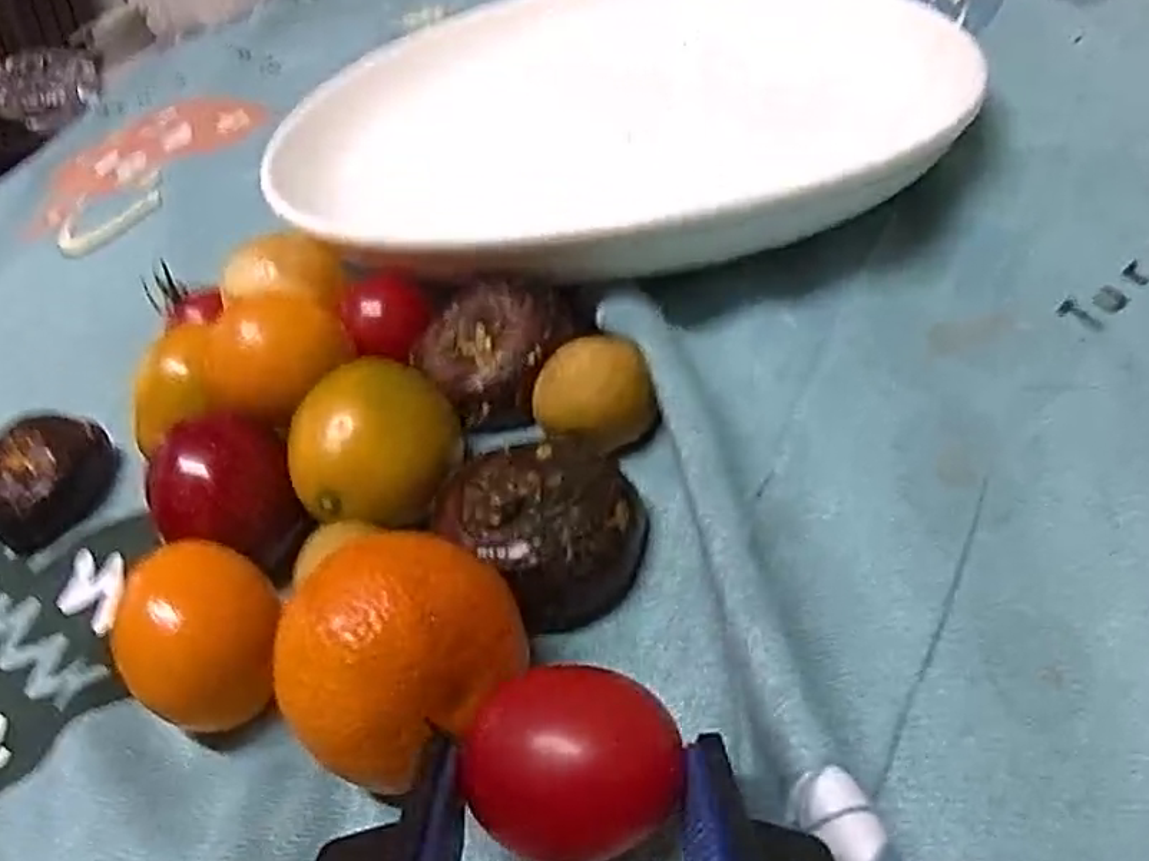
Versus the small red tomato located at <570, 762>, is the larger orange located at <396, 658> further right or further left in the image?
left
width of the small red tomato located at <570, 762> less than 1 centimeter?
no
